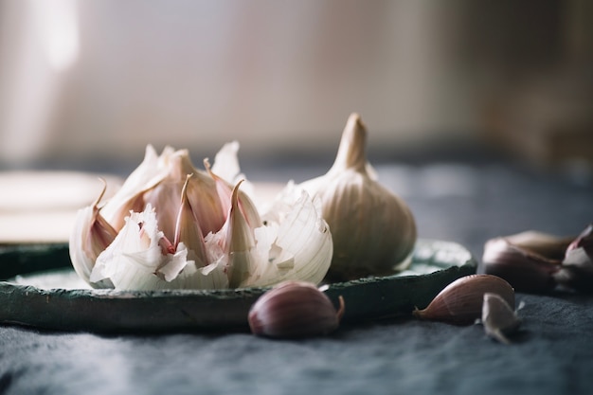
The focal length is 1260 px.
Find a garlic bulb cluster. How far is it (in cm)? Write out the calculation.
Location: (195, 232)
Edges: (74, 226), (330, 236)
Size in the image = √((330 - 74)² + (236 - 226)²) = 256 px
Actual size ≈ 8.3 cm
Depth = focal length · actual size / size in the image = 1260 · 8.3 / 256 = 40.9 cm
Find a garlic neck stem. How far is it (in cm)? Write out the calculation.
Location: (351, 146)
Edges: (348, 168), (357, 114)
Size in the image = √((357 - 348)² + (168 - 114)²) = 55 px
Actual size ≈ 2.1 cm
Depth = focal length · actual size / size in the image = 1260 · 2.1 / 55 = 48.1 cm
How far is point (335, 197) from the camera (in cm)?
45.9
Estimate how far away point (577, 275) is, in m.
0.470
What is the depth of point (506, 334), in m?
0.399
